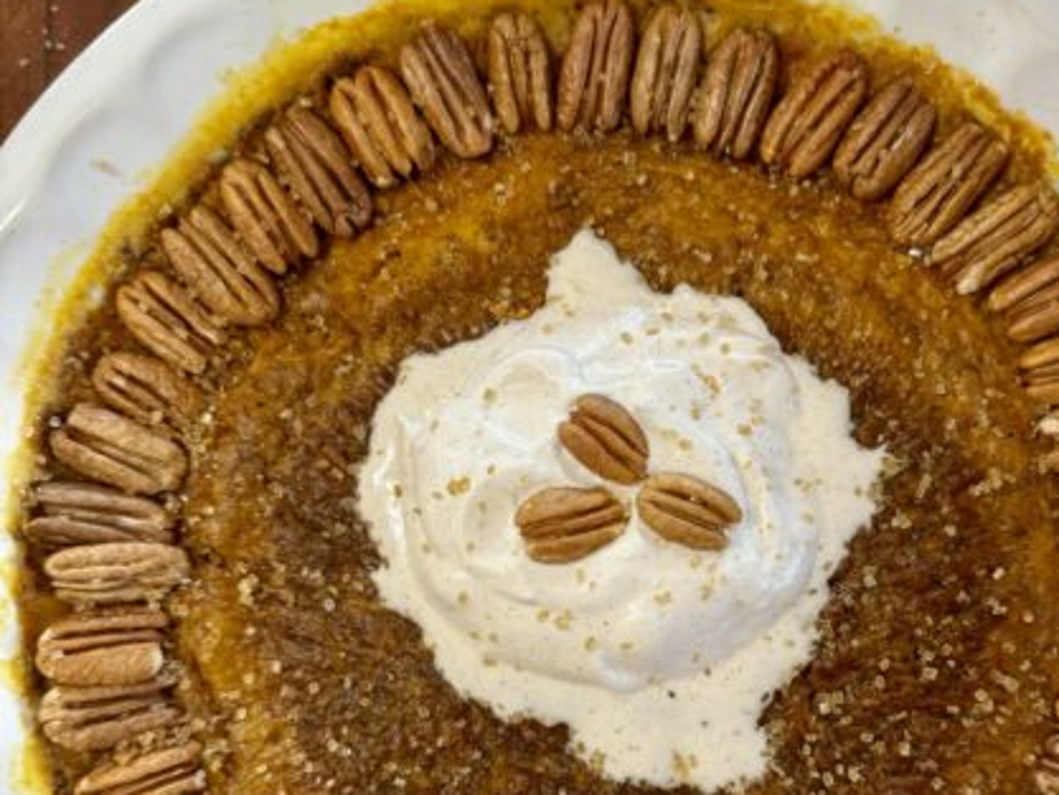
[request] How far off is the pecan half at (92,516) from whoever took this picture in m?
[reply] Around 0.47 meters
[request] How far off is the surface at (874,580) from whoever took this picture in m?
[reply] Around 0.48 meters
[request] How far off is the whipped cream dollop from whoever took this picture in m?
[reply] Around 0.46 meters
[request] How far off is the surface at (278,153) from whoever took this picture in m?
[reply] Around 0.48 meters
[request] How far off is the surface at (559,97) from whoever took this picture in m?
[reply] Around 0.48 meters
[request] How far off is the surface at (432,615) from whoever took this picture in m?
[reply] Around 0.48 meters
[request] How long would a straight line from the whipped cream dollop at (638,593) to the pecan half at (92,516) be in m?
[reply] Around 0.11 meters
